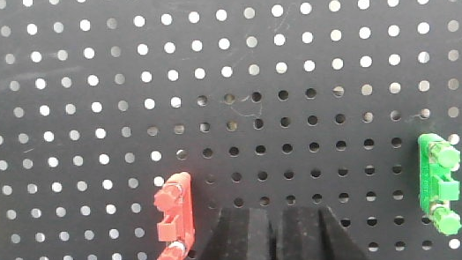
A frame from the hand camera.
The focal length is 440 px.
Suppose the image were accidentally flipped top-to-bottom. On which side of centre would the black perforated metal board at (345, 103) then be, right or left? Answer: right
Sweeping the green plastic clip at (440, 184) closer to the red plastic clip at (174, 224): fingers go on which side of the green plastic clip at (440, 184), left or right, in the camera view? Answer: right
In the camera view, does sliding the green plastic clip at (440, 184) away from the red plastic clip at (174, 224) mean moving it right or left? Answer: right
To slide the black perforated metal board at (345, 103) toward the centre of the photo, which side of it should I push, right or left? Answer: right
If the picture were flipped upside down, would the green plastic clip at (440, 184) be above the red plastic clip at (174, 224)? Answer: no
